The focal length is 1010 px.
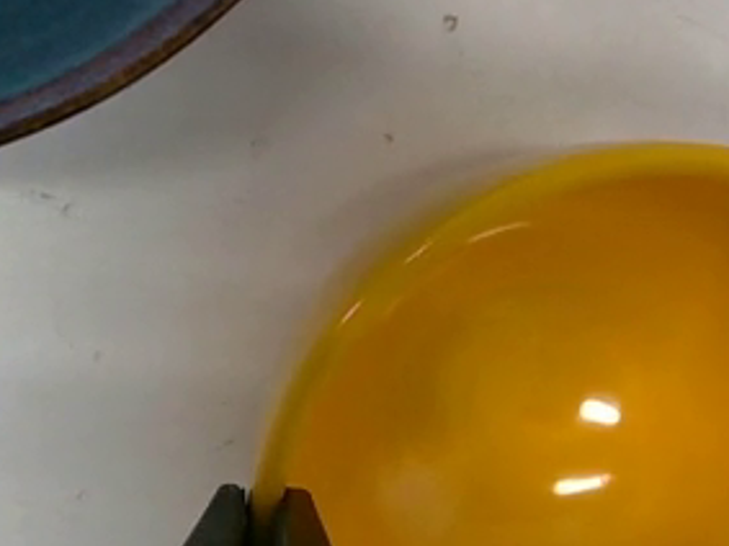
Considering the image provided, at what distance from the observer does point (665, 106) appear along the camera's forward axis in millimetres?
205

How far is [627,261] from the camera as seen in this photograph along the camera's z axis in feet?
0.59

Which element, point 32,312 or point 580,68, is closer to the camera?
point 32,312

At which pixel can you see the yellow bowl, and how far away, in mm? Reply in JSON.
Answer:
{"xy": [609, 433], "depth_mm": 194}

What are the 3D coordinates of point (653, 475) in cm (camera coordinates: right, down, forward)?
(5.5, 3.9, 19.3)

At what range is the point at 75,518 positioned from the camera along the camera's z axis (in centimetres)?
18.8

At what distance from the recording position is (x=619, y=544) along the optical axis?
0.19 m

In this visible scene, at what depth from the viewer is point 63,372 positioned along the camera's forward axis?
0.18m

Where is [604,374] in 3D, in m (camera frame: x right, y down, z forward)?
(0.045, 0.019, 0.192)

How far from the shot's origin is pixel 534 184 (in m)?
0.14

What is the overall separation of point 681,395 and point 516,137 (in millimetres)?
57

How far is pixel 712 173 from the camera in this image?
0.476 ft

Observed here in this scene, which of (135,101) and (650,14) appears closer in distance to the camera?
(135,101)

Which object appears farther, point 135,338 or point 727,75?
point 727,75

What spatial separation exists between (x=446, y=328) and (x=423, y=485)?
0.098 ft

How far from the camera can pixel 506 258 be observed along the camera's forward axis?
17.9 cm

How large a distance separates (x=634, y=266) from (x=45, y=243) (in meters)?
0.10

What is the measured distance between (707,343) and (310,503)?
88 mm
